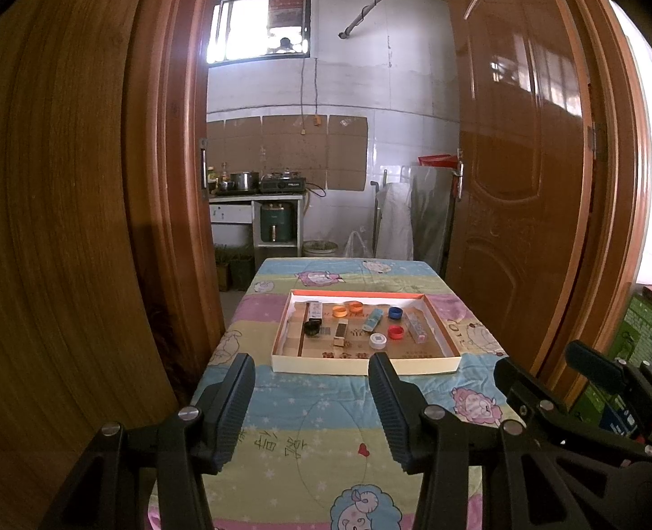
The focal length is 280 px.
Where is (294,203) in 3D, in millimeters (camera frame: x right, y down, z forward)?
(-224, -451, 1982)

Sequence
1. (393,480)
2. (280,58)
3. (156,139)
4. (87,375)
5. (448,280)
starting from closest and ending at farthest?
(87,375) < (393,480) < (156,139) < (448,280) < (280,58)

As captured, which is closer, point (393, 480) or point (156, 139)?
point (393, 480)

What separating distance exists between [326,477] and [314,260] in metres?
0.694

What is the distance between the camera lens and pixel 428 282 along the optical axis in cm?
75.2

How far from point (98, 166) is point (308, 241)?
2217mm

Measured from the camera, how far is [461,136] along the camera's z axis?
3.731 feet

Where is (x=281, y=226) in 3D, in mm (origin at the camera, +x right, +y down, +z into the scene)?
(-326, -289, 2011)

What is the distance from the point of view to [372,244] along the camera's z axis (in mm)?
2367

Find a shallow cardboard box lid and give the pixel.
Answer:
(364, 364)

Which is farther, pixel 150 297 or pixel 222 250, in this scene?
pixel 222 250

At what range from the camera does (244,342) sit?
0.457 meters

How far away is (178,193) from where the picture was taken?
13.01 inches

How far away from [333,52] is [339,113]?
64.1cm

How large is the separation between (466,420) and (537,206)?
673mm

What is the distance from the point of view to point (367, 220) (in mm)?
2404

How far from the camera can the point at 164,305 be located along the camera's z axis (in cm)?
33.6

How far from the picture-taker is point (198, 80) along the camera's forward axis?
12.76 inches
